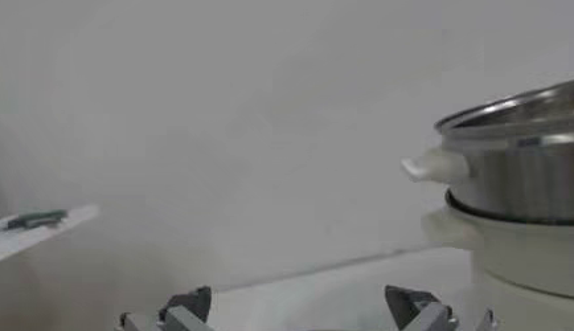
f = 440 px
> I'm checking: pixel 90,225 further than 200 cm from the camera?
No.
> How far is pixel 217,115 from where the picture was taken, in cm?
73 cm.
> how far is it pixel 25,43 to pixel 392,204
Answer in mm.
682 mm.
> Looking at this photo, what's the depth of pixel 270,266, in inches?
30 in.
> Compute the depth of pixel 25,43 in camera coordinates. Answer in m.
0.75 m.
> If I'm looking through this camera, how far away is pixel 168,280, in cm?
78 cm.
